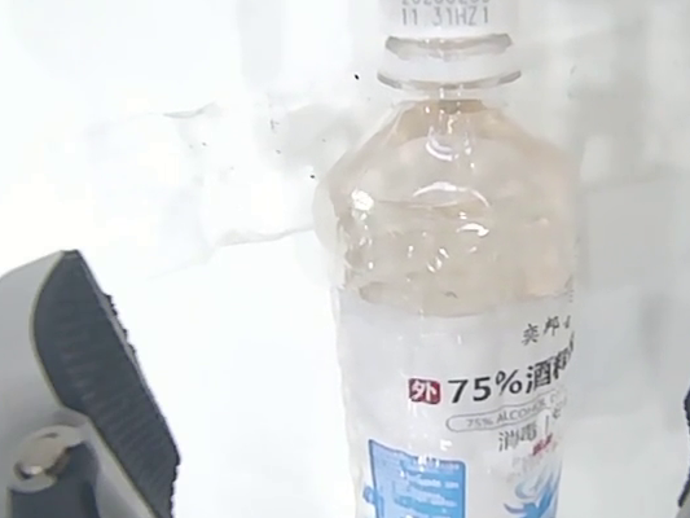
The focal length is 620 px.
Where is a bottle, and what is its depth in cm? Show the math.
Pixel: (452, 211)
Opposite edges: (335, 296), (572, 290)
Span in pixels = sqrt((572 - 335)^2 + (296 - 290)^2) = 237 px
Real span: about 5.5 cm
Distance = focal length * real span / span in pixels = 620 * 5.5 / 237 = 14.4 cm
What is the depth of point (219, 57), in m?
0.171
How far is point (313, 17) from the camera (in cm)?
16.4
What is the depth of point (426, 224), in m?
0.131
